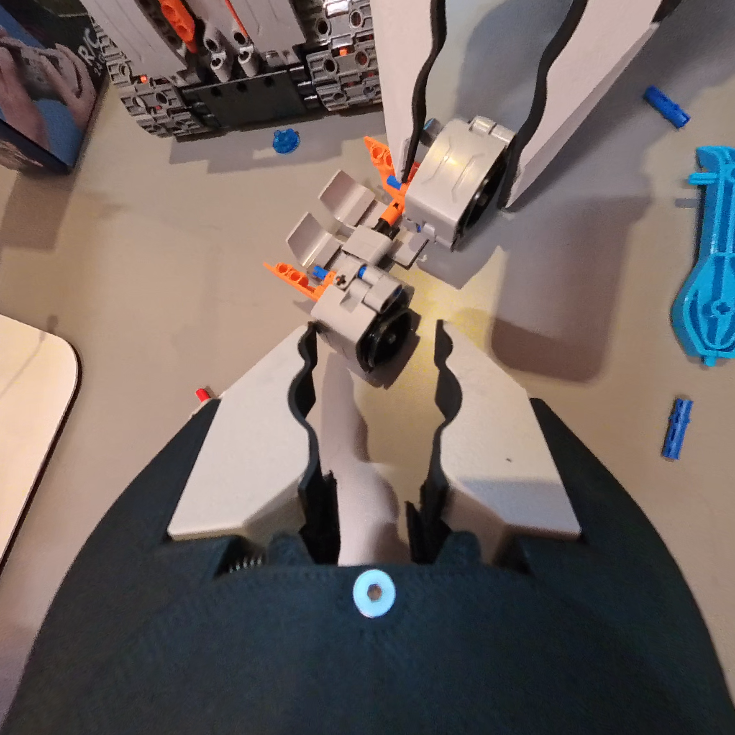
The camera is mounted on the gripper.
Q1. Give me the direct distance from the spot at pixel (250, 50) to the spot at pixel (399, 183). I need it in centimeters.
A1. about 10.2 cm

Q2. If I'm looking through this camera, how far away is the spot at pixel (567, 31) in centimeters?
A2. about 9.5 cm

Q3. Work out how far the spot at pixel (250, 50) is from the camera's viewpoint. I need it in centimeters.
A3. about 16.5 cm

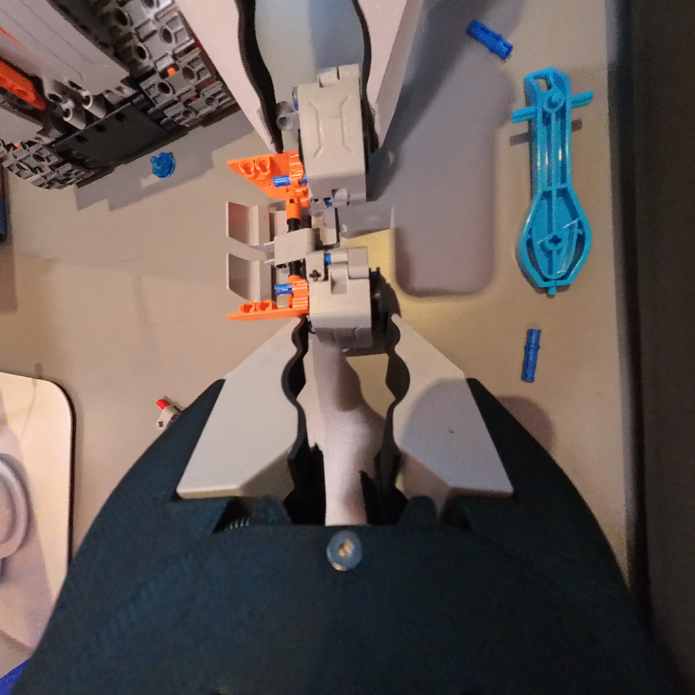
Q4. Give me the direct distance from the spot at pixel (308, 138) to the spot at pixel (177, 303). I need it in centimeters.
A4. about 13.7 cm

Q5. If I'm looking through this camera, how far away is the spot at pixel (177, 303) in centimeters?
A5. about 19.4 cm

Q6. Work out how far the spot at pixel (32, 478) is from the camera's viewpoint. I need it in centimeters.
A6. about 23.7 cm

